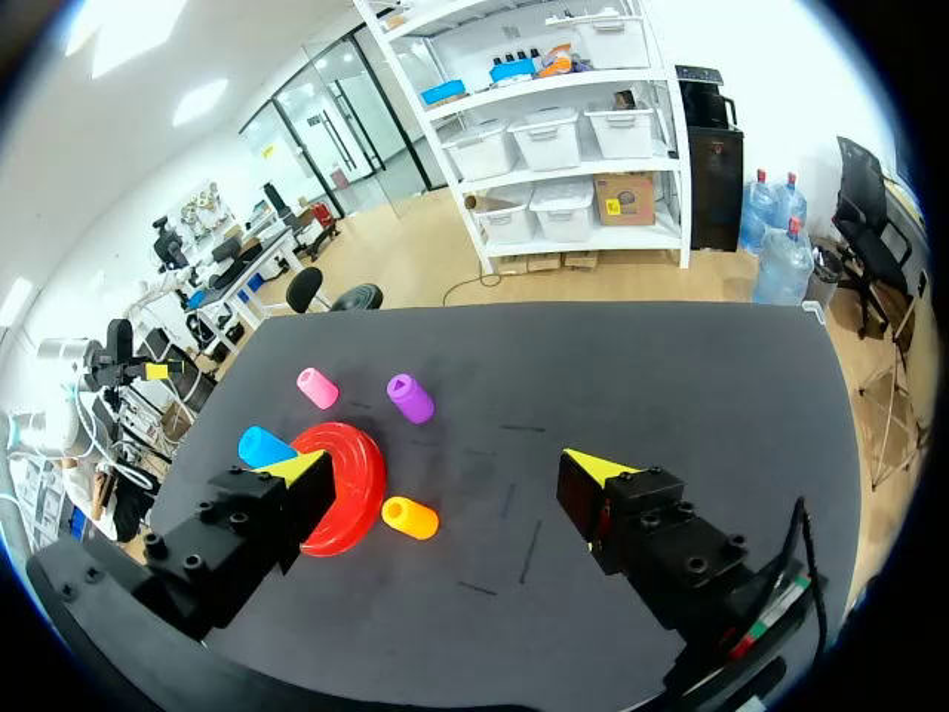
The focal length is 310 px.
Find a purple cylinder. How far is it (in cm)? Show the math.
Pixel: (407, 393)
Endpoints: (393, 379), (429, 419)
Apparent size = √((429 - 393)² + (419 - 379)²) = 54 px
True size ≈ 6.0 cm
Depth = focal length · true size / apparent size = 310 · 6.0 / 54 = 34.4 cm
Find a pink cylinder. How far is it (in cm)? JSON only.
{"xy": [315, 384], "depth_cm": 40.4}
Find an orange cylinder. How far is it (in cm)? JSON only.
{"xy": [409, 518], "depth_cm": 23.0}
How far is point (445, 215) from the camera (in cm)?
266.6
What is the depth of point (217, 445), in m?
0.486
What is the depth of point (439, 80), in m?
1.241
